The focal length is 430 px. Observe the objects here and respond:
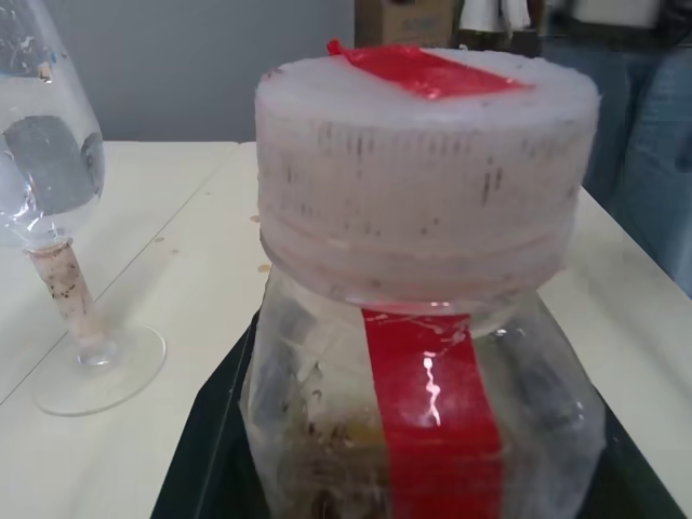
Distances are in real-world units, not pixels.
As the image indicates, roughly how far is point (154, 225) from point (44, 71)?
24.2 centimetres

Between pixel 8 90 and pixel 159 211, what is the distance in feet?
0.877

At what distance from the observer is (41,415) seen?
21.2 centimetres

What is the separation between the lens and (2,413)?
8.38 inches

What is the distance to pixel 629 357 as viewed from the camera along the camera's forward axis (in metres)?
0.244

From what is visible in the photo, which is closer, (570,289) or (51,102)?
(51,102)

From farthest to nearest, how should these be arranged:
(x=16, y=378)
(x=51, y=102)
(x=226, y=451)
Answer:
1. (x=16, y=378)
2. (x=51, y=102)
3. (x=226, y=451)

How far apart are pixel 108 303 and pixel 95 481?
0.135m

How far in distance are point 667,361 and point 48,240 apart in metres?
0.327

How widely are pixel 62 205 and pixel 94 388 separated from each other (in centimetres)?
10.4

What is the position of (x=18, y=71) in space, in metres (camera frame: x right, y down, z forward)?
(-0.114, -0.067, 0.147)

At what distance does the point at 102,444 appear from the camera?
0.199m

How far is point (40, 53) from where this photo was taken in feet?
0.494

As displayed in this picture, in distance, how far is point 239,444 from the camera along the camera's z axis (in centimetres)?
6.1

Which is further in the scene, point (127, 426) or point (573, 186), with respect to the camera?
point (127, 426)

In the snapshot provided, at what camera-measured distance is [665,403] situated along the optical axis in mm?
217

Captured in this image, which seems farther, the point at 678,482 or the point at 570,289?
the point at 570,289

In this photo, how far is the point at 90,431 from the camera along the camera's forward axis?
0.205 metres

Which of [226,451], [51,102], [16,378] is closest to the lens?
[226,451]

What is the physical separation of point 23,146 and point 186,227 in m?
0.228

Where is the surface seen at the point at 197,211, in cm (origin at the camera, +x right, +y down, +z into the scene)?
(-14.2, -4.9, 40.6)

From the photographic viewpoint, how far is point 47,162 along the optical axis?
0.163 m

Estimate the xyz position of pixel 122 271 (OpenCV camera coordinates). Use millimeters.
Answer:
(-170, 7, 322)
